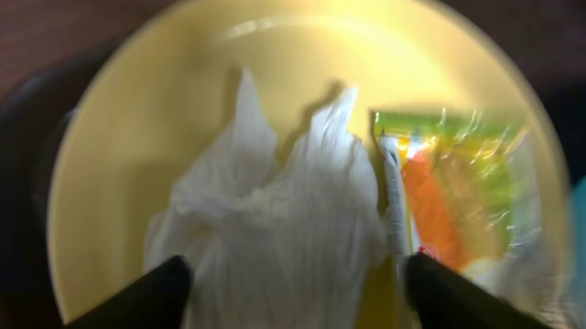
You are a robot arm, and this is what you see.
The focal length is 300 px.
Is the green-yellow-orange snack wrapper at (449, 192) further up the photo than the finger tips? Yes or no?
Yes
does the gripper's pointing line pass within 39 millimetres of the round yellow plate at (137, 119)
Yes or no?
No
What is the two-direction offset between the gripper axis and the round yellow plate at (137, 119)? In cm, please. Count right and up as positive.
-6.3, 3.6
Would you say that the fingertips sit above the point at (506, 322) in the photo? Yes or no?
Yes
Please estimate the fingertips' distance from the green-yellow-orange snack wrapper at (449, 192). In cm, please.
7.1
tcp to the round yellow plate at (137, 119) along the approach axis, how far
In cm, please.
4.5
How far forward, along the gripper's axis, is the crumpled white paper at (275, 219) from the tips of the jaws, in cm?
1.2
